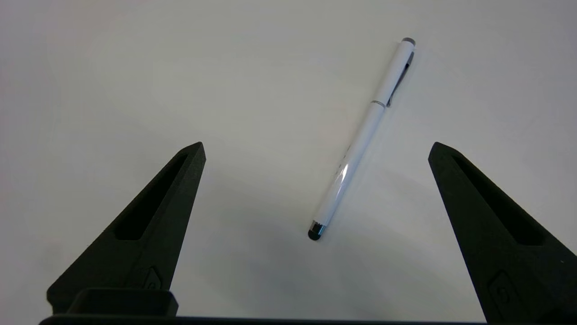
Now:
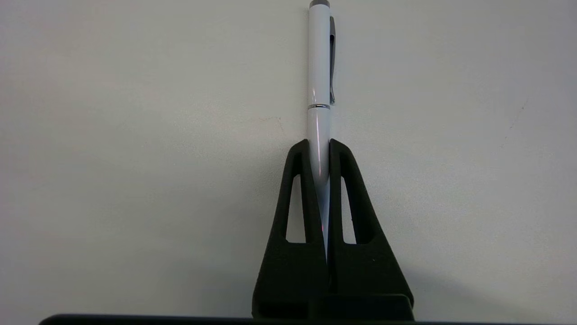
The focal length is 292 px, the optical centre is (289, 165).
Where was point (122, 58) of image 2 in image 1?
[249, 90]
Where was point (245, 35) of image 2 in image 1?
[321, 82]
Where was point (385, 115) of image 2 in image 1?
[405, 138]
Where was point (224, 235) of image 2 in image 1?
[291, 199]
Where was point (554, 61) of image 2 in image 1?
[542, 113]
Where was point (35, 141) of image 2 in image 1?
[197, 132]
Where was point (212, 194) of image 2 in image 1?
[287, 174]
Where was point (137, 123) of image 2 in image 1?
[251, 127]
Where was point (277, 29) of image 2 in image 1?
[341, 80]
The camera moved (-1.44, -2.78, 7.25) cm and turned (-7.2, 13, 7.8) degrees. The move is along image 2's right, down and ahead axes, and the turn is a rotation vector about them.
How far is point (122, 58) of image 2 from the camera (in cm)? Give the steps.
Match in image 1: (249, 90)
Lens distortion: small
With the camera's turn undone = (249, 90) rotated by (7.2, -13, -7.8) degrees = (161, 55)
Disparity in x = 161 - 122 = 39 px
Pixels from centre = 161 - 289 = -128 px
Depth = (focal length * move right - pixels from centre * move ahead) / disparity = (292 * (-1.44) - (-128) * 7.25) / 39 = (-420.48 - (-928)) / 39 = 507.52 / 39 = 13.0 cm
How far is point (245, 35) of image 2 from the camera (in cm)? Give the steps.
Match in image 1: (321, 82)
Lens distortion: small
With the camera's turn undone = (321, 82) rotated by (7.2, -13, -7.8) degrees = (240, 41)
Disparity in y = 41 - 35 = 6 px, too small to triangulate
Depth by eye: about 12.9 cm
